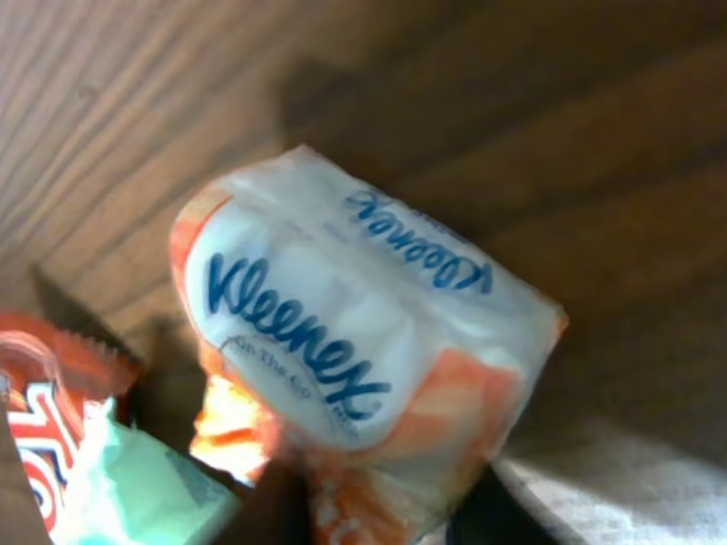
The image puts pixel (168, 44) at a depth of 10.5 centimeters.
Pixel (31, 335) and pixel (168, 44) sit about 10.5 centimeters from each other.
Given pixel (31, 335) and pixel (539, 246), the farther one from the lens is pixel (31, 335).
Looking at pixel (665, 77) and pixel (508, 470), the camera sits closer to pixel (665, 77).
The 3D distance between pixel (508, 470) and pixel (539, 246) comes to 4.6 centimeters.
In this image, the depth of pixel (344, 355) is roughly 6.7 centimeters.
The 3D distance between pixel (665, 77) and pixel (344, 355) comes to 5.6 centimeters.
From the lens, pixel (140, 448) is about 12.1 centimeters away.
